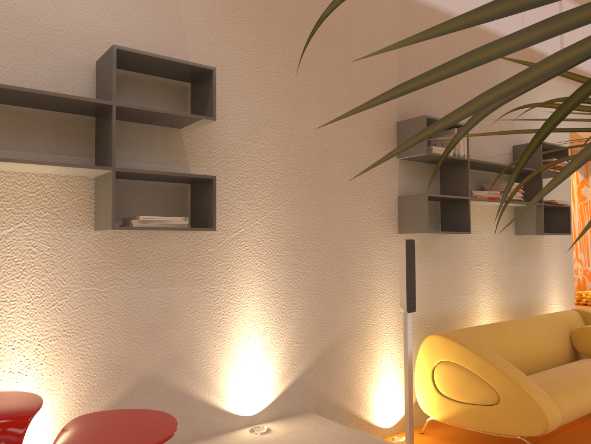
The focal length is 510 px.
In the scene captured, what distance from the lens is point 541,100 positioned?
4.85 metres

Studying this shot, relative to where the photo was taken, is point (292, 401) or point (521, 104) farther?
point (521, 104)

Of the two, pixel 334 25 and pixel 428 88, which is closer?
pixel 334 25

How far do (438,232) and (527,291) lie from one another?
1.67m

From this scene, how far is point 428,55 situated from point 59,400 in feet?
10.8

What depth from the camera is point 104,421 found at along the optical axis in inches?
62.2

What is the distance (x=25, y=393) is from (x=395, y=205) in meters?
2.50

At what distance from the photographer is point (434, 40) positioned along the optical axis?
12.8 feet

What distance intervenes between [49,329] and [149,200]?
2.40ft

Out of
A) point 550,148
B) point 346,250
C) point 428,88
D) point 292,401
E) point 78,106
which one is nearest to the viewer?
point 78,106

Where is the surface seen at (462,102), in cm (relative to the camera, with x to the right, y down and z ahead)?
(133, -96, 409)

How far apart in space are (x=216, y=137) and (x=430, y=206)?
5.95ft

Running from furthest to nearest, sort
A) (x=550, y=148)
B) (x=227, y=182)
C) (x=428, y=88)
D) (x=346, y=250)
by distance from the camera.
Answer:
(x=550, y=148), (x=428, y=88), (x=346, y=250), (x=227, y=182)

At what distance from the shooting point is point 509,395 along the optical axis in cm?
290

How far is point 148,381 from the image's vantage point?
247 centimetres

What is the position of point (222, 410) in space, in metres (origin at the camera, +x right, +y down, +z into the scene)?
(-0.39, 0.99, 2.70)

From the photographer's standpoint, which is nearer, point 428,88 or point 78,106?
point 78,106

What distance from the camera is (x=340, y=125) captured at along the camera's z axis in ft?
10.8

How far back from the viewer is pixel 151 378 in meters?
2.48

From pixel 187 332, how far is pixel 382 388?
1.50 meters

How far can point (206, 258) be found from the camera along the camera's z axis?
2.68 metres

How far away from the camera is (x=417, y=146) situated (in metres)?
3.46

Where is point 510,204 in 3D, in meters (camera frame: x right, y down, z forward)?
(1.79, -0.14, 4.26)
